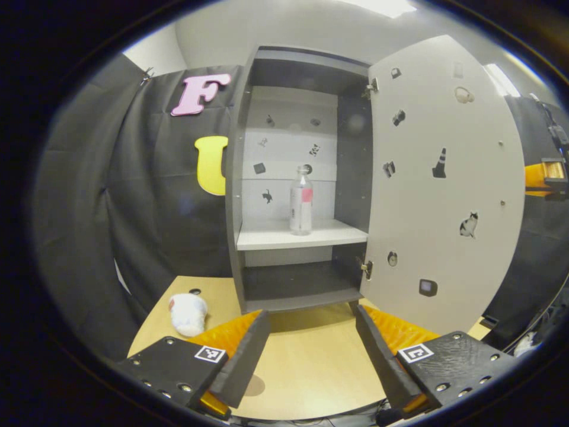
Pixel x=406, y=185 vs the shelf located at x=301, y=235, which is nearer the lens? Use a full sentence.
Pixel x=406, y=185 and the shelf located at x=301, y=235 differ in depth, and the closer of them is pixel x=406, y=185.
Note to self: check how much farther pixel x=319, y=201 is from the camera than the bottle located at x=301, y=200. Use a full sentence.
From the viewpoint, pixel x=319, y=201 is farther than the bottle located at x=301, y=200 by approximately 22 centimetres.
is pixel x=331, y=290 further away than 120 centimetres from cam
No.
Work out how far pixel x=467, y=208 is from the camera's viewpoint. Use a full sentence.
The z-distance from the camera to pixel x=467, y=208 is 19 centimetres.
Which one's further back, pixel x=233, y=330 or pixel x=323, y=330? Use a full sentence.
Of pixel x=233, y=330 and pixel x=323, y=330, the one sitting further away is pixel x=323, y=330.
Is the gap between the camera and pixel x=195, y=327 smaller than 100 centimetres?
Yes.
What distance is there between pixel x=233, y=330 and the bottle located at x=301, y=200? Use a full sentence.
The distance separating pixel x=233, y=330 and the bottle located at x=301, y=200 is roughly 43 centimetres.
